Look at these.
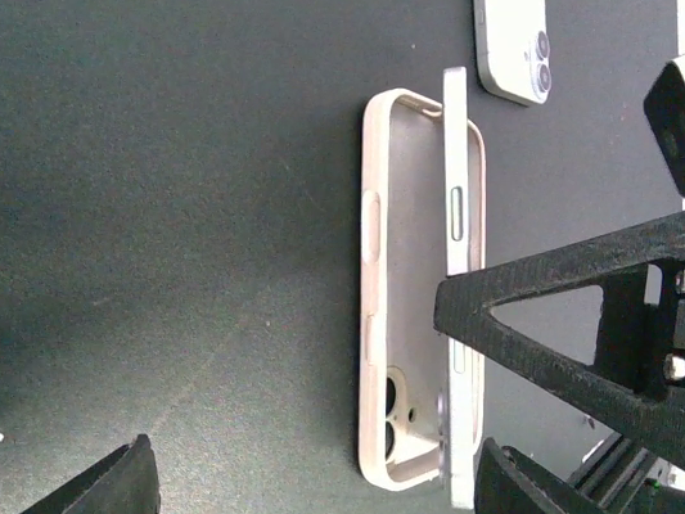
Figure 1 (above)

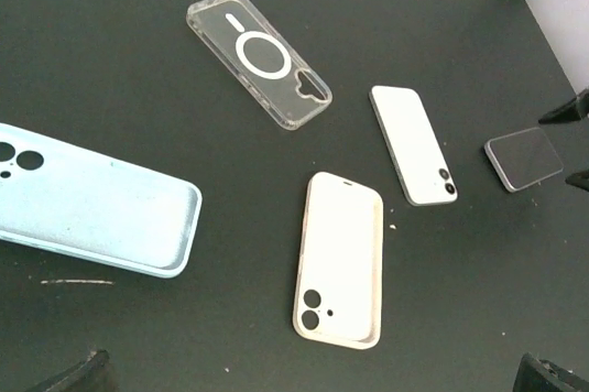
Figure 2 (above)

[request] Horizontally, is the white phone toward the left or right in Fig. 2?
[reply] right
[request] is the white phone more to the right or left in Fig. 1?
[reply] right
